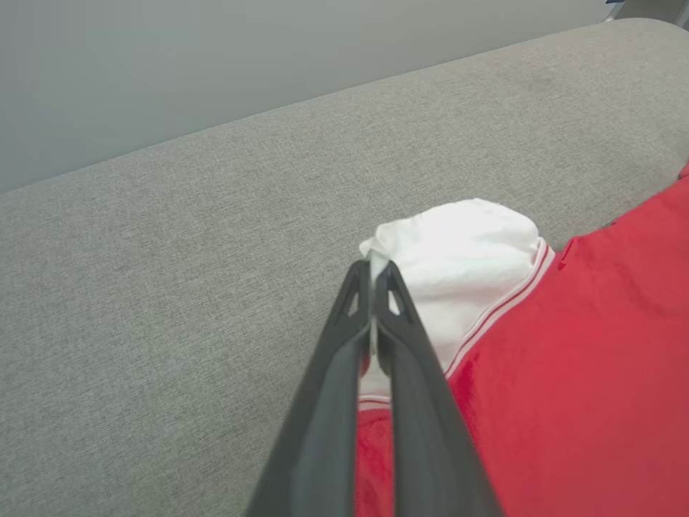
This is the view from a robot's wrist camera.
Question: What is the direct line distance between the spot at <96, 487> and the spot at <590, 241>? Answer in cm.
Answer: Straight line: 31.8 centimeters.

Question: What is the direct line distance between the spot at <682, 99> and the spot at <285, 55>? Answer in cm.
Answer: Straight line: 45.8 centimeters.

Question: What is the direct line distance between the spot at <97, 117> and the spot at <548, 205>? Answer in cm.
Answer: Straight line: 47.0 centimeters.

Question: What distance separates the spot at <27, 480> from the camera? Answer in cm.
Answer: Around 16.4 centimeters.

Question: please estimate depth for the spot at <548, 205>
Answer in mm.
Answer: Roughly 254 millimeters.

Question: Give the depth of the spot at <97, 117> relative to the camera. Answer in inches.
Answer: I'd say 15.5 inches.

